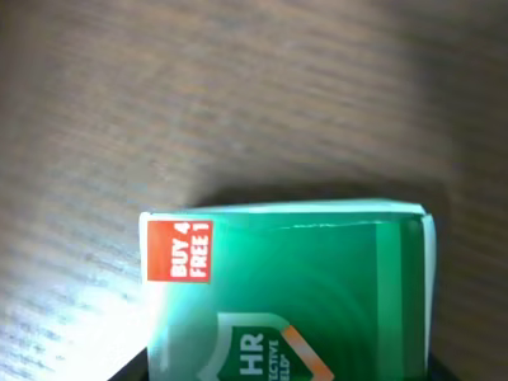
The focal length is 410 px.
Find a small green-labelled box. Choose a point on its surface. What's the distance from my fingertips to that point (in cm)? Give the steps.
Where the fingertips would meet: pixel (284, 378), depth ≈ 9.5 cm
Small green-labelled box: pixel (287, 285), depth ≈ 7.1 cm
Ahead = object depth - fingertip depth = 7.1 - 9.5 = -2.4 cm
Right of the fingertips ≈ 0.1 cm
Down from the fingertips ≈ -2.5 cm
Distance = √(ahead² + right² + down²) = √((-2.4)² + 0.1² + (-2.5)²) = 3.5 cm
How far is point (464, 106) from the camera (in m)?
0.10
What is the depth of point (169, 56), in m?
0.10
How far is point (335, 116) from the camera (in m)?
0.10
